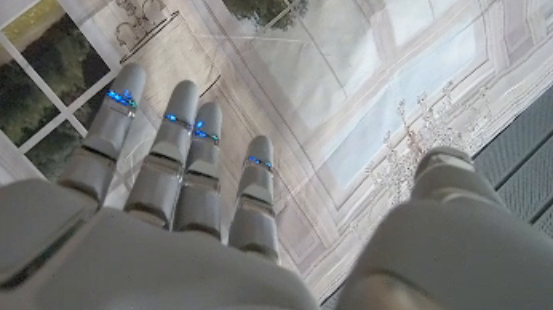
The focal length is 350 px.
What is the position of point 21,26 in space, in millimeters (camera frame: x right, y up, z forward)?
(-341, 160, 424)

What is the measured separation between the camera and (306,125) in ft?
1.856

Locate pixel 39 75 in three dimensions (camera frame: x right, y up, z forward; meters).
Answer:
(-0.330, 0.102, 0.444)

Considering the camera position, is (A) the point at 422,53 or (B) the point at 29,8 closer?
(B) the point at 29,8

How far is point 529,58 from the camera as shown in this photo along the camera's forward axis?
0.788m

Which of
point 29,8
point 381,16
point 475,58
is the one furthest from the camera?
point 475,58

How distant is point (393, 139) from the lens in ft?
2.216

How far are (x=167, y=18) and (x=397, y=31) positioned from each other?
359 mm

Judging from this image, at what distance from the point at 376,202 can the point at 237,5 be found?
0.403m

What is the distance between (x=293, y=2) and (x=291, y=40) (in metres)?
0.051

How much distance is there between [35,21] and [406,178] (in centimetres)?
66.5

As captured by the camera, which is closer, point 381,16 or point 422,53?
point 381,16

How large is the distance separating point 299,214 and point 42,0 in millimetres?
479

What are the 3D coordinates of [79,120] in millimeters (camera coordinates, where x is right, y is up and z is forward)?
(-291, 47, 481)

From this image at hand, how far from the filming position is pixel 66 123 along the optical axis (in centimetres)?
47.3

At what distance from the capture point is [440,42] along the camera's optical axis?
659mm

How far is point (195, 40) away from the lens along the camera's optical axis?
1.695 ft

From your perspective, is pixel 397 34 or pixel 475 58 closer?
pixel 397 34

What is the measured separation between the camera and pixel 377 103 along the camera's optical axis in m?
0.629

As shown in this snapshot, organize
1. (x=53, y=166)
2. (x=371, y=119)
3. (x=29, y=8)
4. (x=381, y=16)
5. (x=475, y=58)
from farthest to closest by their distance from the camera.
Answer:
(x=475, y=58), (x=371, y=119), (x=381, y=16), (x=53, y=166), (x=29, y=8)

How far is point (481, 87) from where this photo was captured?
758 mm

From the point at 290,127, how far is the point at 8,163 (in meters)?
0.415

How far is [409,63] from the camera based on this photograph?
25.21 inches
